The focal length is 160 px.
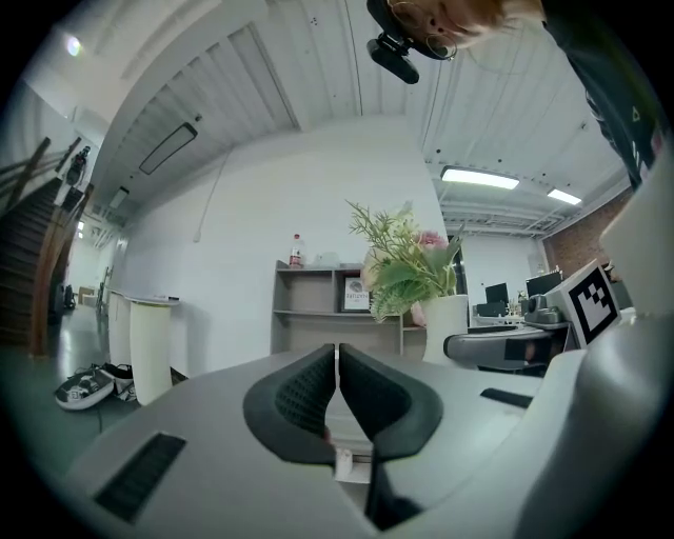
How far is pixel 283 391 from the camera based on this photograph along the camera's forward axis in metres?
0.06

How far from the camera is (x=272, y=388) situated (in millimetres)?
54

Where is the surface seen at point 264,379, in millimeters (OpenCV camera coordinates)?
(-33, 51, 60)

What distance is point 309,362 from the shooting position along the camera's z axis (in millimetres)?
79

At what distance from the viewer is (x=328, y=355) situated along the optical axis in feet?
0.31

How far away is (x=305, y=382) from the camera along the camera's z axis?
0.239 ft

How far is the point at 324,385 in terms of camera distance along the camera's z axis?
0.09m

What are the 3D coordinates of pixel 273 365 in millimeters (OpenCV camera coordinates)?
(-34, 53, 74)

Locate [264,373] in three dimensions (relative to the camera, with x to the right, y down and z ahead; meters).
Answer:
(-0.035, 0.052, 0.066)

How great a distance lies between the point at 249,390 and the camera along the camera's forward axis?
5.1 centimetres

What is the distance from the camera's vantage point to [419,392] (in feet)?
0.16

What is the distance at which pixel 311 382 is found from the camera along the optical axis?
0.251ft
